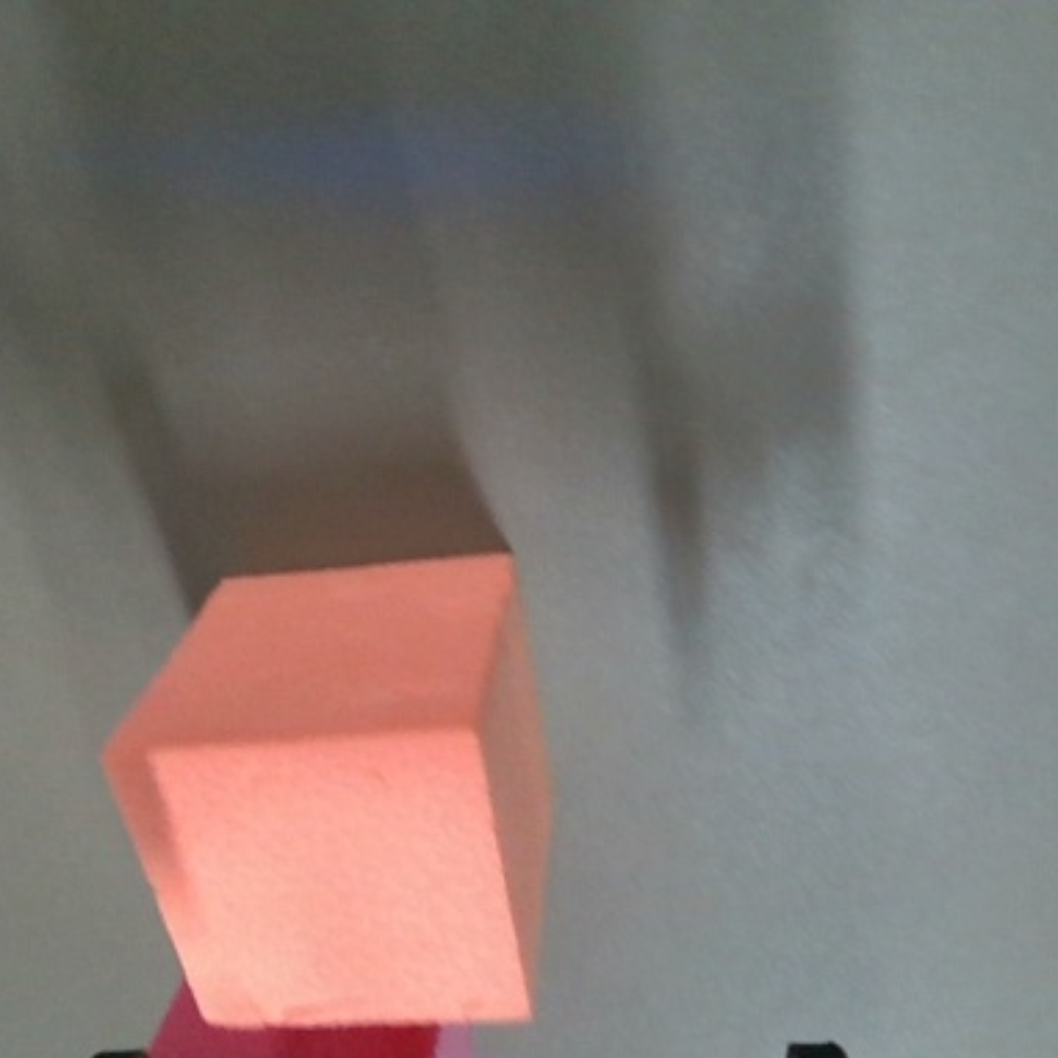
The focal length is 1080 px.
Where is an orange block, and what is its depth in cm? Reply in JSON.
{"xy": [330, 776], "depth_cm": 15.9}
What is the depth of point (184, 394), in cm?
19.5
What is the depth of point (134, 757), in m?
0.160
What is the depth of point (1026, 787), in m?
0.223
